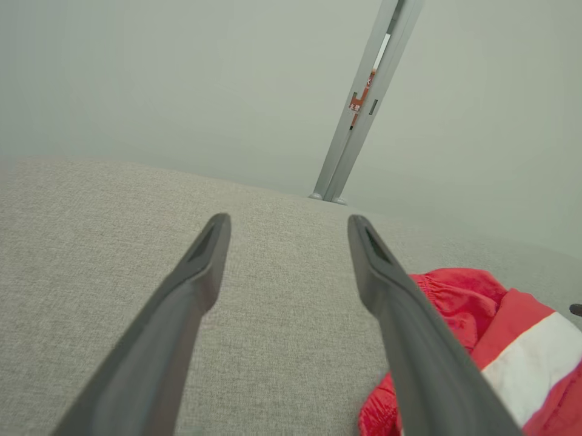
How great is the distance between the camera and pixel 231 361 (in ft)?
0.65

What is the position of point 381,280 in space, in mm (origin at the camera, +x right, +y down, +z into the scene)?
(23, 16, 78)

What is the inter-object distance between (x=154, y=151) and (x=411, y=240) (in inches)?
23.13

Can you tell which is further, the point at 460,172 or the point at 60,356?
the point at 460,172

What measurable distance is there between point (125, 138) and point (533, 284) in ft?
2.64

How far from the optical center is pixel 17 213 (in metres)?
0.25

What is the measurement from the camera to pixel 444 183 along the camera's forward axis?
794 millimetres

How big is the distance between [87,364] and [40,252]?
113 mm

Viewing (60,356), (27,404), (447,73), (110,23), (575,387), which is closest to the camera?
(27,404)

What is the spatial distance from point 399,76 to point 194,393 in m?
0.69

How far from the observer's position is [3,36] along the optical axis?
0.52m

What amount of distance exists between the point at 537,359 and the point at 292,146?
0.59 meters

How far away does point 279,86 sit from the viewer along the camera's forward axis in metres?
0.63

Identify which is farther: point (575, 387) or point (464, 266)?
point (464, 266)

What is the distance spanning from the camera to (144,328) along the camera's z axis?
63 millimetres

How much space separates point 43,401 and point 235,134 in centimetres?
60.1

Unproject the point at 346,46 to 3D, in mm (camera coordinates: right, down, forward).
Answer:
(115, -354, 597)

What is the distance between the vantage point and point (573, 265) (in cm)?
54.4

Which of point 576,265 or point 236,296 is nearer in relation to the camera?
point 236,296

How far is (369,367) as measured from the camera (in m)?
0.22

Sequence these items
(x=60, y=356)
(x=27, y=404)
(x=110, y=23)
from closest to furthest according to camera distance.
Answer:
1. (x=27, y=404)
2. (x=60, y=356)
3. (x=110, y=23)

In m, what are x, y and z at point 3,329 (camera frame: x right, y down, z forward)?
(-0.178, 0.070, 0.170)

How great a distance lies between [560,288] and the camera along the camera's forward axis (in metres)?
0.43
